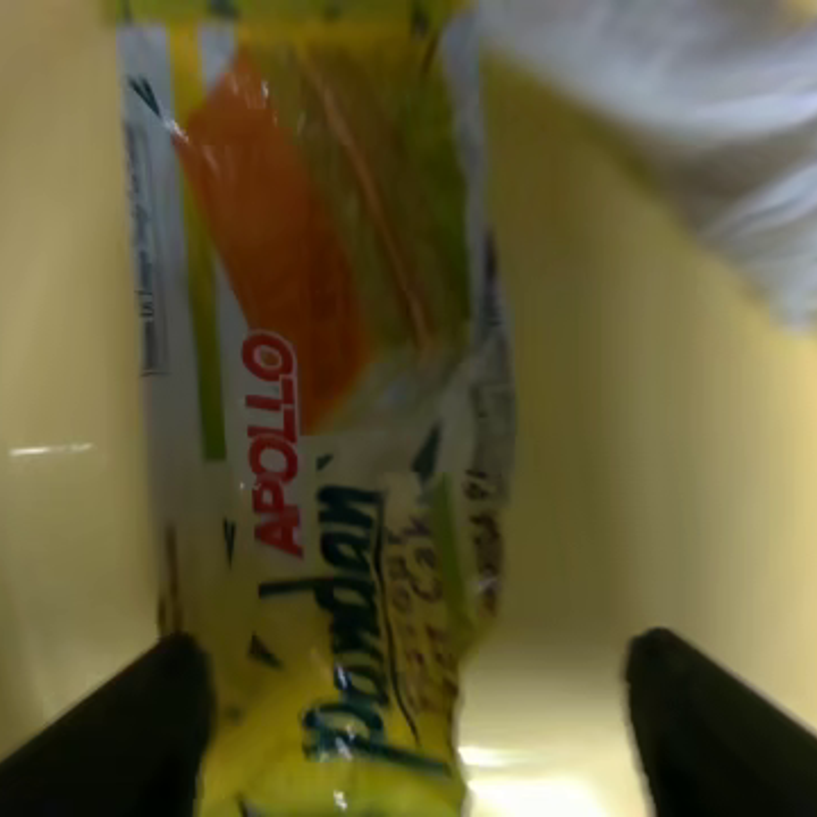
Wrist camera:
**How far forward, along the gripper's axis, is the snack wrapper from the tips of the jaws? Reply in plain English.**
1 in along the approach axis.

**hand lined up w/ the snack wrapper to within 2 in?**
Yes

